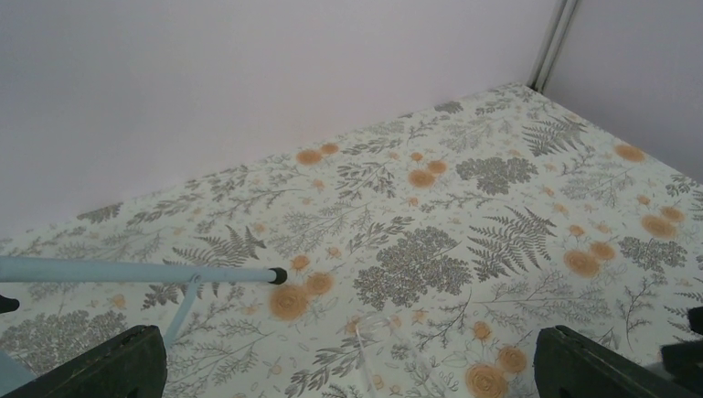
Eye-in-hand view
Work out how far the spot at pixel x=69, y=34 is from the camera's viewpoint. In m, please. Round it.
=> Depth: 0.41 meters.
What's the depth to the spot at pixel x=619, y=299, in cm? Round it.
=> Around 46 centimeters.
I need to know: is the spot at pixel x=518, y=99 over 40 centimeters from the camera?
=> yes
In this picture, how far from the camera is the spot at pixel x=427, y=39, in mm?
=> 653 millimeters from the camera.
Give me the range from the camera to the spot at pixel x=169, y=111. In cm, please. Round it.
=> Its depth is about 51 centimeters.
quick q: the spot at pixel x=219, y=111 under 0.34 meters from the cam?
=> no
